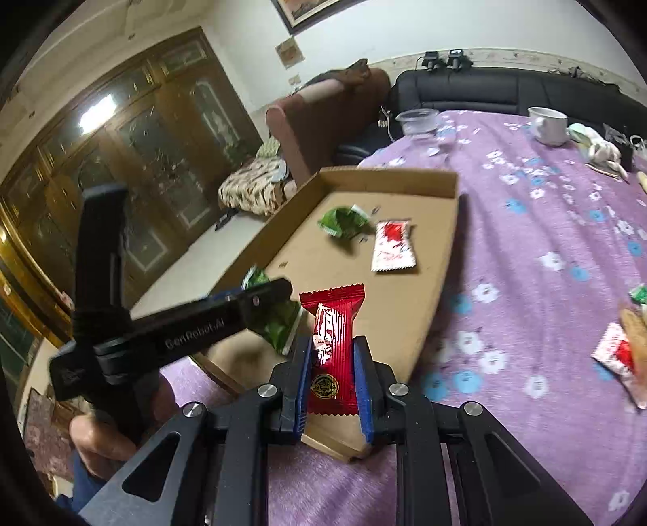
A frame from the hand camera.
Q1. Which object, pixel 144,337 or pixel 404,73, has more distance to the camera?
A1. Pixel 404,73.

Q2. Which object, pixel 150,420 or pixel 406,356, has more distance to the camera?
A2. Pixel 406,356.

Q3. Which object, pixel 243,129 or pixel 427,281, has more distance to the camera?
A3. Pixel 243,129.

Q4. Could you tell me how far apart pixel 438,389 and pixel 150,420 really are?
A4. 188 millimetres.

